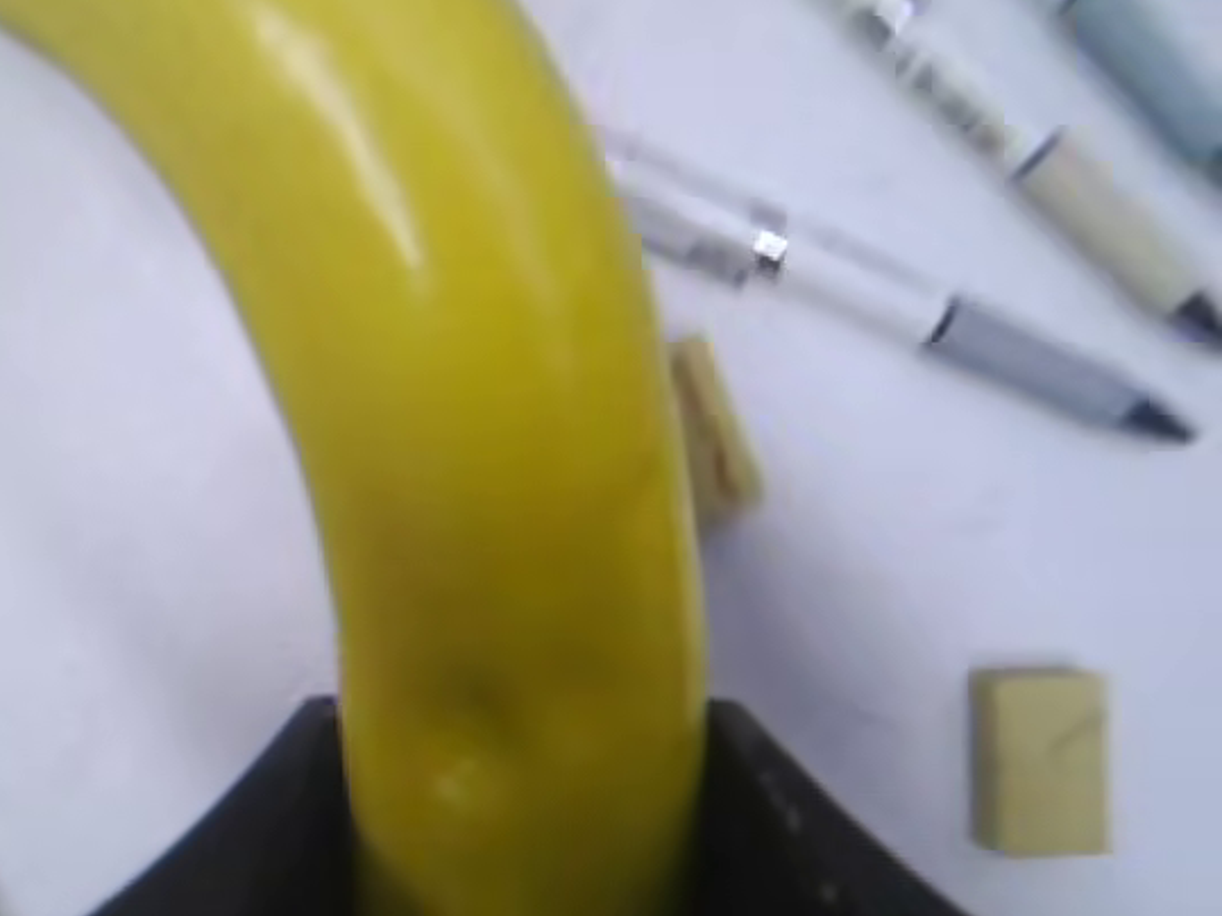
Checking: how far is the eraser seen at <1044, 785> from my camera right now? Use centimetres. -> 20.1 centimetres.
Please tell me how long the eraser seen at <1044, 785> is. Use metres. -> 0.033 metres.
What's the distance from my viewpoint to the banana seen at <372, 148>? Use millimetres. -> 78 millimetres.
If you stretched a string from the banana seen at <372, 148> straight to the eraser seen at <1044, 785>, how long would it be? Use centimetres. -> 18.0 centimetres.
